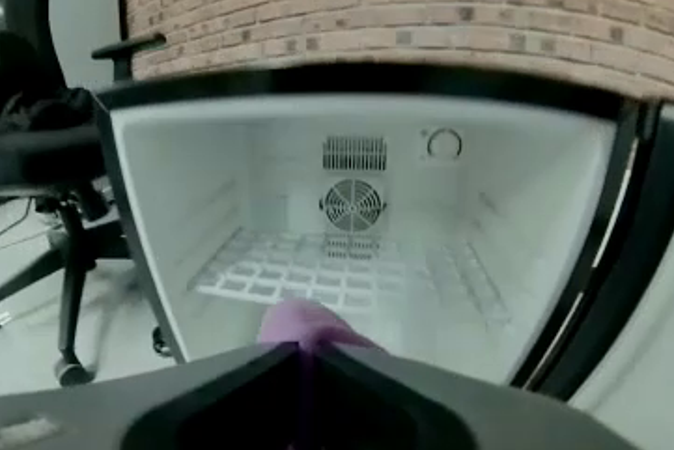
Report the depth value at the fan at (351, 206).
41cm
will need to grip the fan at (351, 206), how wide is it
8cm
